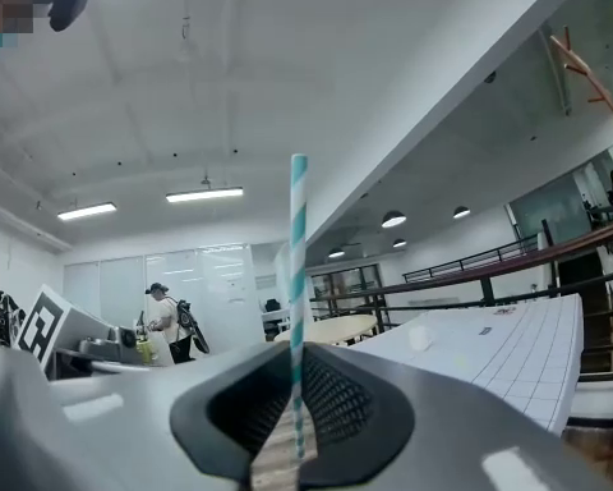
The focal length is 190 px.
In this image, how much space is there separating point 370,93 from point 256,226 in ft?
10.283

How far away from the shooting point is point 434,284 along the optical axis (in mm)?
1354

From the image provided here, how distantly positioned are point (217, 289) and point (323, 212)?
2428mm

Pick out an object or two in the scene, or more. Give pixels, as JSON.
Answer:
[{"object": "striped straw", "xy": [299, 270]}]

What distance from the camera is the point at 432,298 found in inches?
264.49

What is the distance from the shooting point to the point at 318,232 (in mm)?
3418

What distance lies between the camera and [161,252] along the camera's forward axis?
3.278 m

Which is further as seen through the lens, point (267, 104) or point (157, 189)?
point (157, 189)

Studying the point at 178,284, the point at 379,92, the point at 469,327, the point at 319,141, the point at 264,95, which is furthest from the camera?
the point at 178,284

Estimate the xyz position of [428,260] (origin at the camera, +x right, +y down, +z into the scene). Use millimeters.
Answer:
(4629, 540, 6669)

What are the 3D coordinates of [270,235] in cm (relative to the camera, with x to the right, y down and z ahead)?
(-77.1, -20.6, 403.7)

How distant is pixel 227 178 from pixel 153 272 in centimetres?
239.7

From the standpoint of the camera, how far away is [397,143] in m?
1.476

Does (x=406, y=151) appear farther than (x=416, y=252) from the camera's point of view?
No

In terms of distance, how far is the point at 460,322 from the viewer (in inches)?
33.12

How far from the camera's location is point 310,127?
2962 mm

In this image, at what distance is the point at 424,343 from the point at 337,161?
2335 millimetres

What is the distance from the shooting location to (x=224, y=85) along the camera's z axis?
1948 mm
